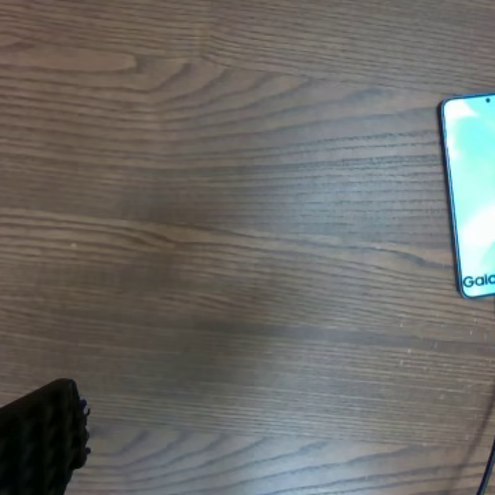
Question: How big a vertical shift, in the gripper's frame, aims the gripper at the slim light-blue-screened smartphone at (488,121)? (in cm)
Answer: 0.9cm up

Question: The slim light-blue-screened smartphone, left or right of the fingertips, and how much? (in cm)
Answer: 14.7cm to the right

Question: By how much should the gripper move forward to bring its tips level with the slim light-blue-screened smartphone? (in cm)
Answer: 28.1cm

